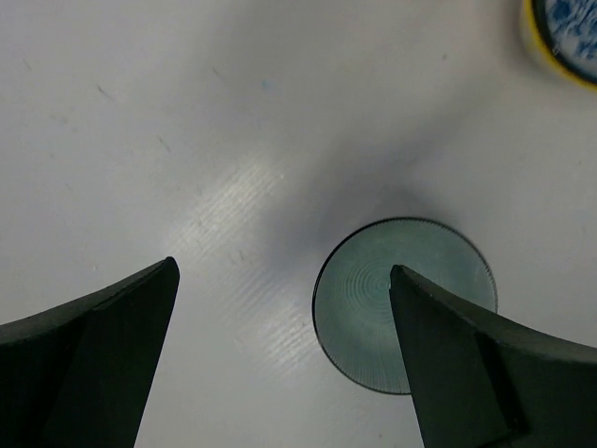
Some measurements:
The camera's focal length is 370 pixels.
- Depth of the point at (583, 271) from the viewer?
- 10.9 in
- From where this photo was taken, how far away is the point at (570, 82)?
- 10.3 in
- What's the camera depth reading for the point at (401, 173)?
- 10.7 in
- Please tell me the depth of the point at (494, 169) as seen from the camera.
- 10.6 in
